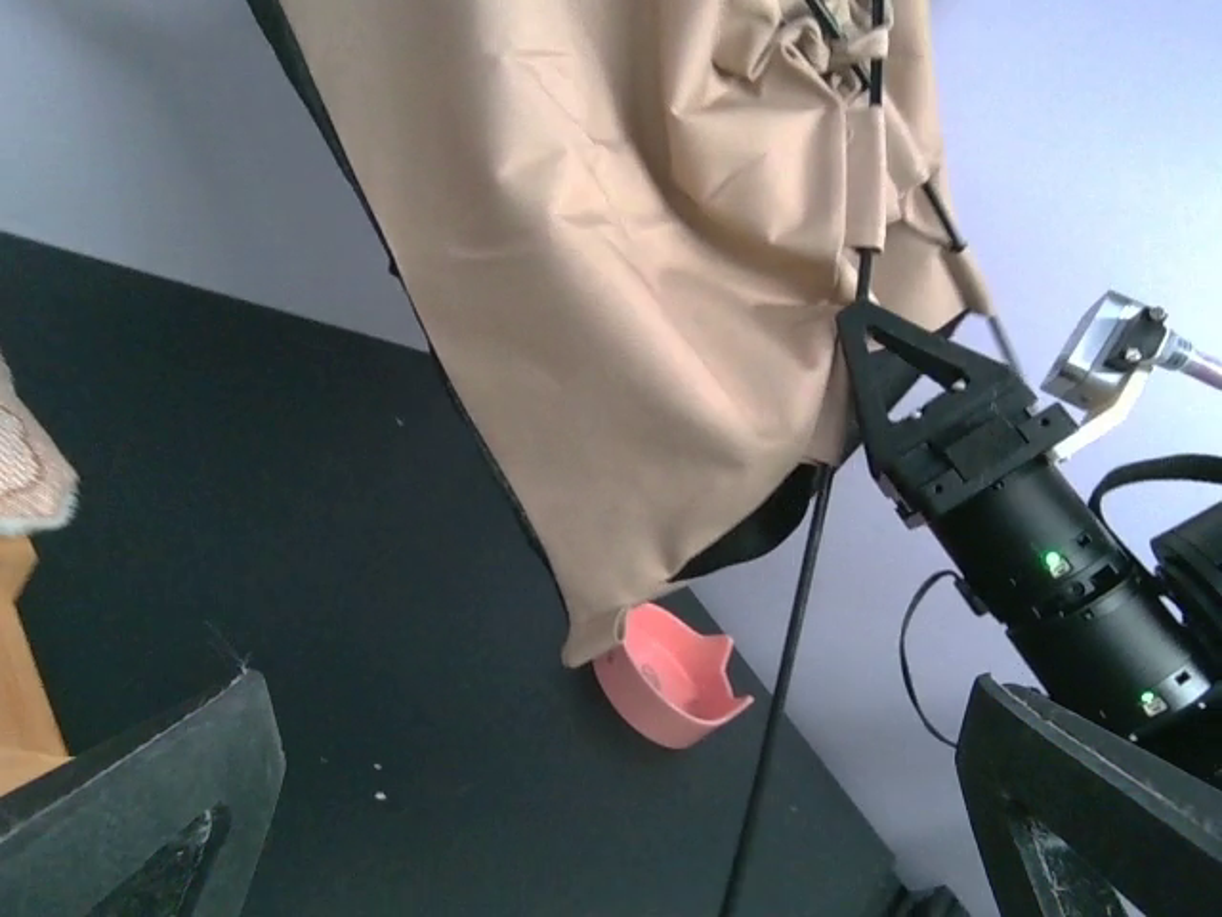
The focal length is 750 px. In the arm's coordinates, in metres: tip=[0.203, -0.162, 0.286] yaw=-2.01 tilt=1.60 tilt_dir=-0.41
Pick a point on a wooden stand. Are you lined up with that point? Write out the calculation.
Wooden stand: pixel (31, 744)
Spot straight below the gripper: below the picture
Offset right in the picture ≈ -0.085 m
Offset up in the picture ≈ 0.147 m
Picture right, in the arm's axes = (cos(yaw), sin(yaw)) = (cos(-2.01), sin(-2.01)) = (-0.425, -0.905)
Picture up, in the arm's axes = (-sin(yaw), cos(yaw)) = (0.905, -0.425)
Move = offset right * picture right + offset up * picture up = -0.085 * (-0.425, -0.905) + 0.147 * (0.905, -0.425) = (0.169, 0.014) m
Goal = tip + move = (0.203, -0.162) + (0.169, 0.014) = (0.372, -0.148) m
Distance to move = sqrt(0.169^2 + 0.014^2) = 0.170 m
Lined up (within 0.02 m)? 0.170 >= 0.02, so no
